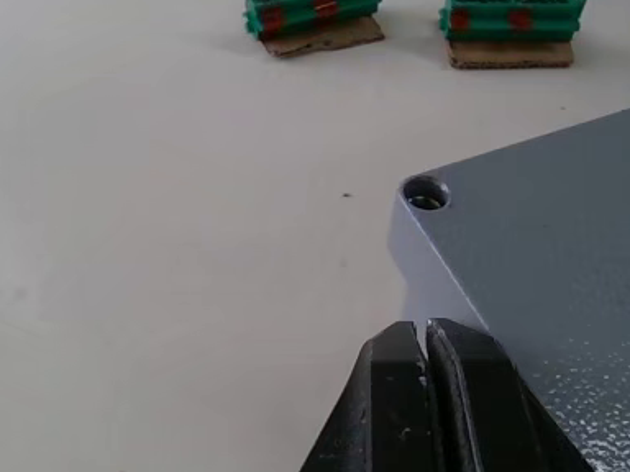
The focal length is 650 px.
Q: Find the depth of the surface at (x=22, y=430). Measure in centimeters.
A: 14.5 cm
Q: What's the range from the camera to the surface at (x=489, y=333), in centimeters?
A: 9.4 cm
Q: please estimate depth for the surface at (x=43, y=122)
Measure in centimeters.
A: 20.5 cm
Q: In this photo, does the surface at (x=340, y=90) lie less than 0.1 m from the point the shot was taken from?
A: no
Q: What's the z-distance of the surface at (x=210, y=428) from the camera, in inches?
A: 5.7 in
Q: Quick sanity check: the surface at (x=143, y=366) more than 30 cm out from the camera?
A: no
